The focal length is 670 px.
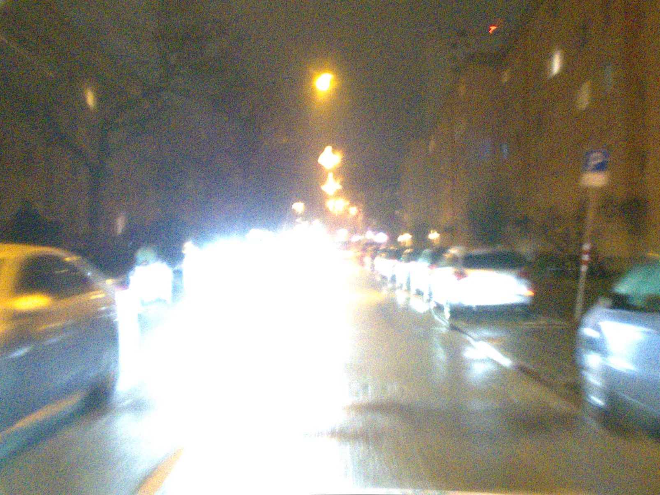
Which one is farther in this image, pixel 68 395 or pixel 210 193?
pixel 210 193

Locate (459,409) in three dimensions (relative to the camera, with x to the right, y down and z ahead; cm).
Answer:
(124, 148, 633)

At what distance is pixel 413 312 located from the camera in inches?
607

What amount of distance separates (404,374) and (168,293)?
1248 centimetres

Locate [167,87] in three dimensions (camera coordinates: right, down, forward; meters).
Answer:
(-5.87, -5.52, 24.37)

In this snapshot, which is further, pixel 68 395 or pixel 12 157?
pixel 12 157

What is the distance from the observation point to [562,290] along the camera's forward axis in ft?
42.7

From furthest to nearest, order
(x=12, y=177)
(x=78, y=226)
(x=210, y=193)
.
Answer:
(x=210, y=193) → (x=78, y=226) → (x=12, y=177)

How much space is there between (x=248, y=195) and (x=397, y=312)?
62300 millimetres

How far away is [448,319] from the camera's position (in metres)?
13.5

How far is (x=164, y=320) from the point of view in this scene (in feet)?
43.3

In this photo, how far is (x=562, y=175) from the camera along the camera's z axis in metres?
12.7

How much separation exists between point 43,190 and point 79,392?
130 ft

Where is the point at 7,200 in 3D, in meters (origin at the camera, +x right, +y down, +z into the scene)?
(-17.81, -2.46, 37.74)

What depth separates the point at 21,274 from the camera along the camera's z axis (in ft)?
18.4

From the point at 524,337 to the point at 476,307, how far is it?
2620 mm

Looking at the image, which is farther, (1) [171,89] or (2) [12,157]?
(2) [12,157]

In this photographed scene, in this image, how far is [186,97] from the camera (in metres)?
27.2

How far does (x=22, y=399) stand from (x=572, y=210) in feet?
35.1

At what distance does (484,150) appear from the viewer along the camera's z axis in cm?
5273

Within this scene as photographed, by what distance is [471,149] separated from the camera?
173 feet

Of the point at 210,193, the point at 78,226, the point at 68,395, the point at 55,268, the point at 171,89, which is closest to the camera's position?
the point at 68,395

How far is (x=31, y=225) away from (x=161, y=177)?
11.9 meters
